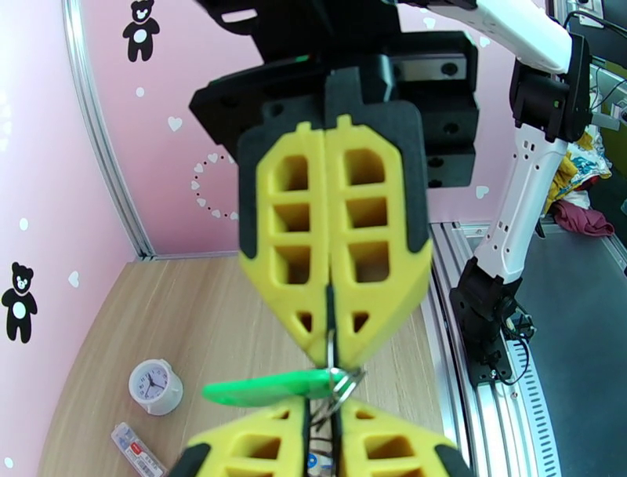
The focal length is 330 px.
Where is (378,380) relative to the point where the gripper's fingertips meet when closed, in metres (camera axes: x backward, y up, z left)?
(-0.357, -0.148, -0.081)

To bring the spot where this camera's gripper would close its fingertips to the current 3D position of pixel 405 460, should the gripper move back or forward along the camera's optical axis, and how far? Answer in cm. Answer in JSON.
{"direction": "back", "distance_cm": 3.3}

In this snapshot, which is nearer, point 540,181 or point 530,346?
point 540,181

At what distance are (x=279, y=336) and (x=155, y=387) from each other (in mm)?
230

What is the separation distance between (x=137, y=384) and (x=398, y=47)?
556mm

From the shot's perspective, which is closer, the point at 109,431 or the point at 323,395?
the point at 323,395

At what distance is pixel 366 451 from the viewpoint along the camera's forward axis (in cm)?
7.0

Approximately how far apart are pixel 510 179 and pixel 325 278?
0.353 m

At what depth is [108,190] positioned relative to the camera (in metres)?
0.691

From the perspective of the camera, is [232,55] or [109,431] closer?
[109,431]

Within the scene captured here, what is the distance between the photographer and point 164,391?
16.23 inches

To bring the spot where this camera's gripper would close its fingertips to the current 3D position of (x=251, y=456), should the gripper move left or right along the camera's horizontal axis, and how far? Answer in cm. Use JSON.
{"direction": "left", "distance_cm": 2.0}

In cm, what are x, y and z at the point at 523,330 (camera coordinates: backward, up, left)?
(-45.6, -14.2, -34.0)

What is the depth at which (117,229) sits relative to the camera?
731 millimetres

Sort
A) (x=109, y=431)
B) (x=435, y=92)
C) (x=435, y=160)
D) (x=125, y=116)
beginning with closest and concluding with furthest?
(x=435, y=92), (x=435, y=160), (x=109, y=431), (x=125, y=116)

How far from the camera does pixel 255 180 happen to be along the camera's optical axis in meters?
0.089

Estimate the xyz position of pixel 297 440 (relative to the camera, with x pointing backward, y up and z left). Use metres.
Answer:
(-0.065, -0.044, 0.005)

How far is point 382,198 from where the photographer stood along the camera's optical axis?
0.262ft

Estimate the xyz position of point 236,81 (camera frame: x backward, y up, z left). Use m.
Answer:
(-0.098, 0.055, 0.029)

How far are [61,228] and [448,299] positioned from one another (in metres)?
0.793

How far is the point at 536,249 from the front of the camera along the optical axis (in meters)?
0.609

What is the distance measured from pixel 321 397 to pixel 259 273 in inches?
1.48

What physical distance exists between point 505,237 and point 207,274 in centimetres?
57.9

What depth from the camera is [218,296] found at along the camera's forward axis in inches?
24.51

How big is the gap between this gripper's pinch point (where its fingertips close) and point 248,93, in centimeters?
10.2

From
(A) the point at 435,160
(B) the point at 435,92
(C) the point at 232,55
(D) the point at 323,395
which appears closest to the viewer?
(D) the point at 323,395

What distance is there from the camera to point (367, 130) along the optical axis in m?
0.081
